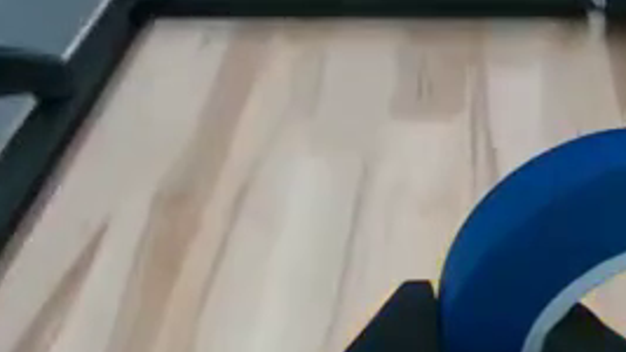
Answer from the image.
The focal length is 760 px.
What's the camera-distance offset of the point at x=242, y=325 beyond the point at x=563, y=247? Round it. Answer in a sentence. The point at x=242, y=325 is farther by 26 centimetres.
What's the camera-distance offset of the point at x=371, y=104 beyond the point at x=153, y=282? Round it. Answer in a sentence. The point at x=371, y=104 is farther by 8 centimetres.
need distance the point at x=242, y=325 to the point at x=371, y=104
Round it. Tell me briefly. Somewhere around 16 centimetres.
Tell me the distance between the point at x=563, y=247 and the point at x=573, y=10. Round it. Tell me briefly. Best guess: 44 centimetres.
